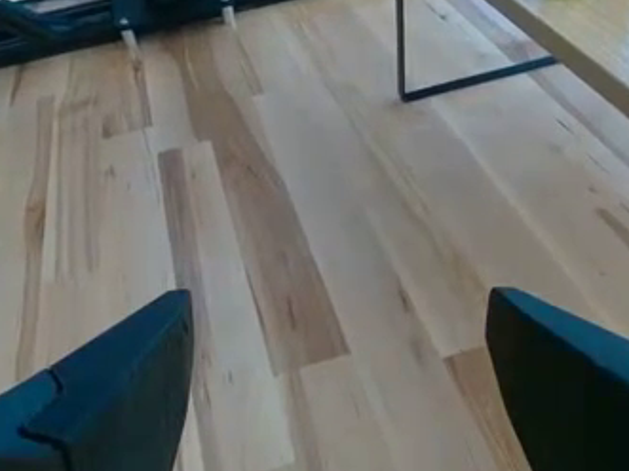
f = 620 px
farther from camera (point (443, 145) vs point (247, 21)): point (247, 21)
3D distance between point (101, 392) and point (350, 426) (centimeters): 25.6
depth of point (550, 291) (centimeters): 35.5
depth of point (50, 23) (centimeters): 63.0
